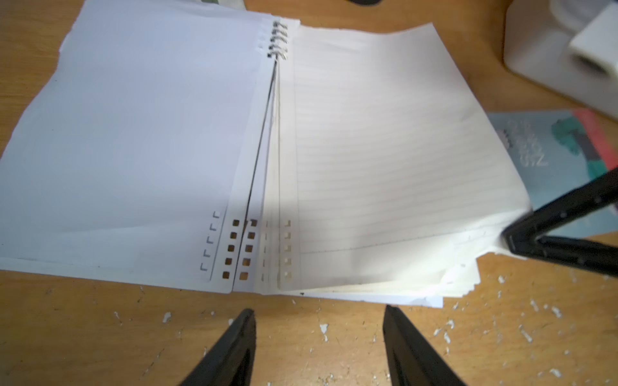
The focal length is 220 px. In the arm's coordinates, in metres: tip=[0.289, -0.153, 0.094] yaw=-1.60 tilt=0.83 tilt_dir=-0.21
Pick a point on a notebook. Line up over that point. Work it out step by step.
Notebook: pixel (239, 150)
Going straight down, the gripper lands at: (295, 298)
Error right in the picture ≈ -0.054 m
Error up in the picture ≈ 0.117 m
Picture right, in the arm's axes = (cos(yaw), sin(yaw)) = (cos(-1.60), sin(-1.60)) = (-0.029, -1.000)
Picture up, in the arm's axes = (-sin(yaw), cos(yaw)) = (1.000, -0.029)
Move = error right × picture right + error up × picture up = -0.054 × (-0.029, -1.000) + 0.117 × (1.000, -0.029) = (0.119, 0.051) m
Goal = tip + move = (0.289, -0.153) + (0.119, 0.051) = (0.408, -0.102) m
Distance to move = √(0.119² + 0.051²) = 0.129 m
Lined up before the move (within 0.02 m)? 0.129 ≥ 0.02, so no
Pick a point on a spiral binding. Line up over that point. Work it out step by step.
Spiral binding: pixel (277, 50)
Going straight down, the gripper lands at: (295, 298)
Error right in the picture ≈ -0.025 m
Error up in the picture ≈ 0.235 m
Picture right, in the arm's axes = (cos(yaw), sin(yaw)) = (cos(-1.60), sin(-1.60)) = (-0.029, -1.000)
Picture up, in the arm's axes = (-sin(yaw), cos(yaw)) = (1.000, -0.029)
Move = error right × picture right + error up × picture up = -0.025 × (-0.029, -1.000) + 0.235 × (1.000, -0.029) = (0.236, 0.018) m
Goal = tip + move = (0.289, -0.153) + (0.236, 0.018) = (0.525, -0.135) m
Distance to move = √(0.236² + 0.018²) = 0.237 m
Lined up before the move (within 0.02 m)? 0.237 ≥ 0.02, so no
